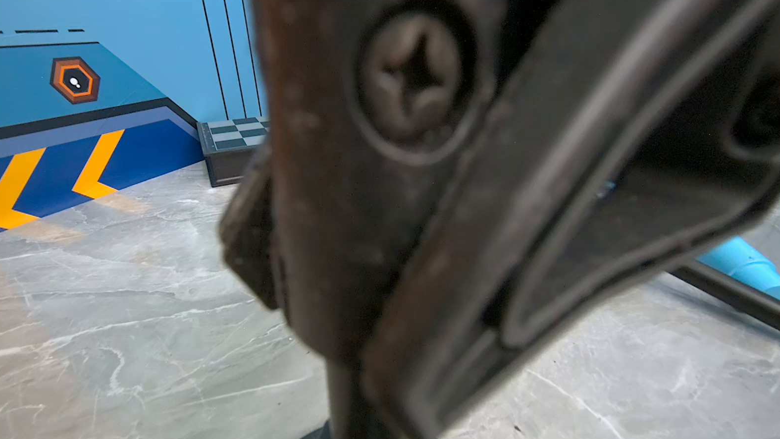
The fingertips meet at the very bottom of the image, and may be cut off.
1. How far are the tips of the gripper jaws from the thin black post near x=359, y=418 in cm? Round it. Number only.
4
